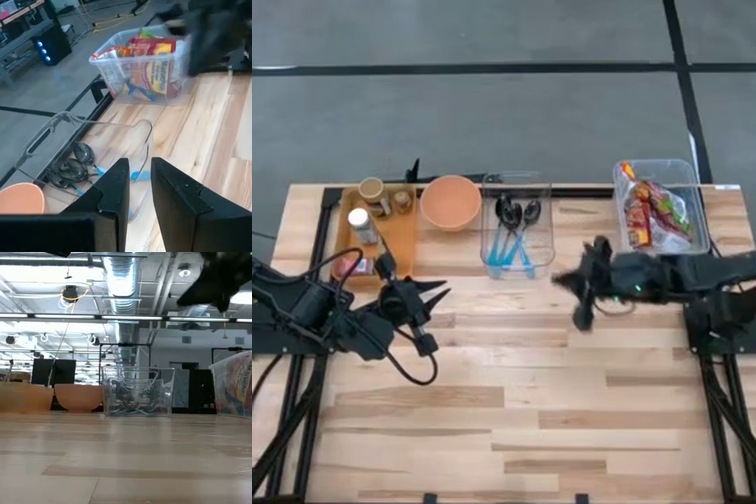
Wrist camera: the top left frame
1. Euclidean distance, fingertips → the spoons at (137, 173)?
Approximately 0.357 m.
